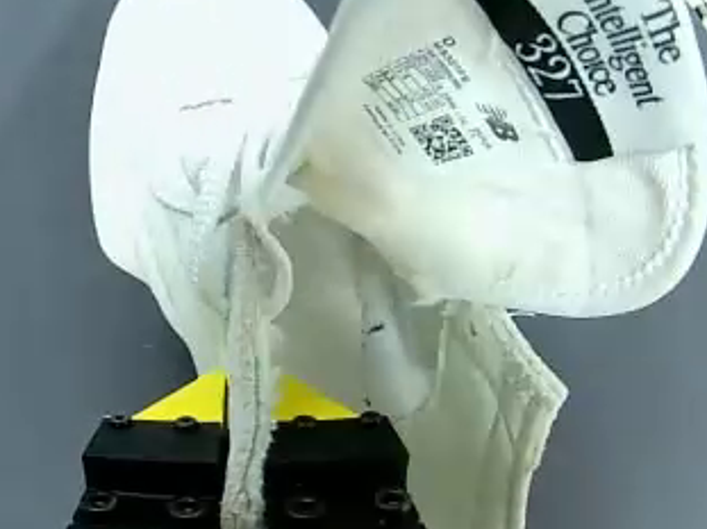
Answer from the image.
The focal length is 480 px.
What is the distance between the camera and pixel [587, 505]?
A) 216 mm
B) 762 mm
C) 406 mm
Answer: A
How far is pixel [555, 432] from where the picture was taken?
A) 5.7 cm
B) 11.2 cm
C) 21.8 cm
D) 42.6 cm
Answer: C
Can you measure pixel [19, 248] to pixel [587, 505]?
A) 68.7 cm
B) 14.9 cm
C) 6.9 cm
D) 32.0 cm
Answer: D
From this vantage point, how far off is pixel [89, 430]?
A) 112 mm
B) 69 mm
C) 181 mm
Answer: C
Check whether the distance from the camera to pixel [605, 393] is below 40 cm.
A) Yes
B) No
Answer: A
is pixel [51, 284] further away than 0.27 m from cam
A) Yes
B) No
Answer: B
